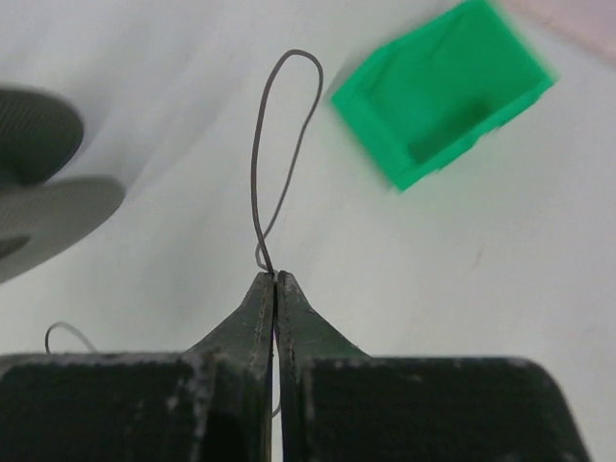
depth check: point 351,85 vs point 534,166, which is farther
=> Point 534,166
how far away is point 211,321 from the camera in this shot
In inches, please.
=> Around 15.0 in
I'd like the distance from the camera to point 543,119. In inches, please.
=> Around 20.4 in
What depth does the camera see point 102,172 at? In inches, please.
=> Around 15.4 in
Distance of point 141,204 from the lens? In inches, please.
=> Around 15.4 in
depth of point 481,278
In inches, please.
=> Around 17.6 in
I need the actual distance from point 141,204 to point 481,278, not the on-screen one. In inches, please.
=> Around 14.1 in
